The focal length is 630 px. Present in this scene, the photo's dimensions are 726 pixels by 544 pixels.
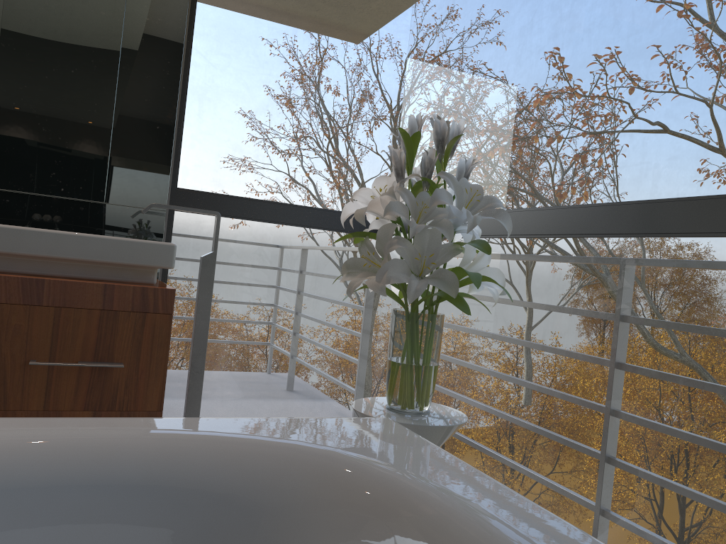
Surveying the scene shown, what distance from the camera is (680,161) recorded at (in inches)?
128

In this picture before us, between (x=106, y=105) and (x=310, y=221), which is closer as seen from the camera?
(x=106, y=105)

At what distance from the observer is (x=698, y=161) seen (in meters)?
3.14

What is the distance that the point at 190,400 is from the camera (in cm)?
226

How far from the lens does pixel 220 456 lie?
111 cm

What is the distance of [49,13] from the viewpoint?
227cm

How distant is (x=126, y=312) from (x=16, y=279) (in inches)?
12.8

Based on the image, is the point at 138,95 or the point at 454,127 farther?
the point at 138,95

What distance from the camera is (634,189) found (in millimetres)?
3396

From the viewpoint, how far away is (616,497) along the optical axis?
34386 mm

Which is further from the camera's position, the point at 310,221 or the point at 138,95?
the point at 310,221

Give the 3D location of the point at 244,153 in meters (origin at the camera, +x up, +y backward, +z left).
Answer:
(0.90, -5.04, 0.95)

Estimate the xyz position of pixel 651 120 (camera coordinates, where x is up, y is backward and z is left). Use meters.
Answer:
(0.80, -3.45, -1.58)

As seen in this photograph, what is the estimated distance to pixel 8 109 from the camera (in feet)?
7.30

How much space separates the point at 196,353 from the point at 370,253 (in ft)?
3.20

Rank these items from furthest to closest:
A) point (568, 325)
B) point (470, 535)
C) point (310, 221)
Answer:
point (568, 325), point (310, 221), point (470, 535)

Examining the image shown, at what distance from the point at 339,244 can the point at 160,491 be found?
4348 millimetres

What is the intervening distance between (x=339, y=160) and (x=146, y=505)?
1892cm

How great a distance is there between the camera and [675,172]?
3275 millimetres

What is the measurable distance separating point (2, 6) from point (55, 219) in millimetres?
867

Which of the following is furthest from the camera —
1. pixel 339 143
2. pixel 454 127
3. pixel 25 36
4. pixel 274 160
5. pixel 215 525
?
pixel 339 143

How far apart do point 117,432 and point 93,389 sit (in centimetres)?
94

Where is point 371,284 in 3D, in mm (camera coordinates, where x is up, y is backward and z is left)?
(-45, -1507, -20)
